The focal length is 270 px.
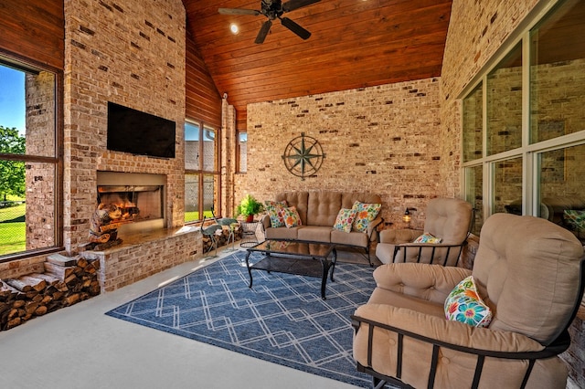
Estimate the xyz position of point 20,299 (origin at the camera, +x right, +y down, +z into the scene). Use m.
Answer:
(-2.51, 0.98, 2.46)

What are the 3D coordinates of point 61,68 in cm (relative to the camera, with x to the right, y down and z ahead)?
(-275, -150, 317)

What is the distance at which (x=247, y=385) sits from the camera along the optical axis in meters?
1.70

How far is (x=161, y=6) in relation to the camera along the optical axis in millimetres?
4398

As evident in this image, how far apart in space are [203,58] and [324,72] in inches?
102

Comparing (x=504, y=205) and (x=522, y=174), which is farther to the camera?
(x=504, y=205)

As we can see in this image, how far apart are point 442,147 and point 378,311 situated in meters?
4.40

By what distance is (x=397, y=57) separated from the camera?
15.7ft

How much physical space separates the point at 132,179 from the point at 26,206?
1247mm

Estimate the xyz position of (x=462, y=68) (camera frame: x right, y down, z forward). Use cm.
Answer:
(221, -164, 344)

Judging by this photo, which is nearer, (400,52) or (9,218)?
(9,218)

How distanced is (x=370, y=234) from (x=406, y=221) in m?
1.23

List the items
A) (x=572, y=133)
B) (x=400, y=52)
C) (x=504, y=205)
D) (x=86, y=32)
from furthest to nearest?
(x=400, y=52), (x=86, y=32), (x=504, y=205), (x=572, y=133)

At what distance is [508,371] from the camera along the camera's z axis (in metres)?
1.06

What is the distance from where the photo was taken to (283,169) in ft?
19.9

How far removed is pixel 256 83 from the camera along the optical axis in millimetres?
5840

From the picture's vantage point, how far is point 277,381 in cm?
173

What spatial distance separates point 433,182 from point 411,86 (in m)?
1.89

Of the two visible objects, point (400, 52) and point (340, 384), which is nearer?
point (340, 384)

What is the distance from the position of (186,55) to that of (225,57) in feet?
2.41

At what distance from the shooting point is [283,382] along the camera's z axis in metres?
1.73

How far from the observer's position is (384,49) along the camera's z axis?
4.70 m

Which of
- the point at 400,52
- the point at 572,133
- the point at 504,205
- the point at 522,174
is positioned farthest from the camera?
the point at 400,52
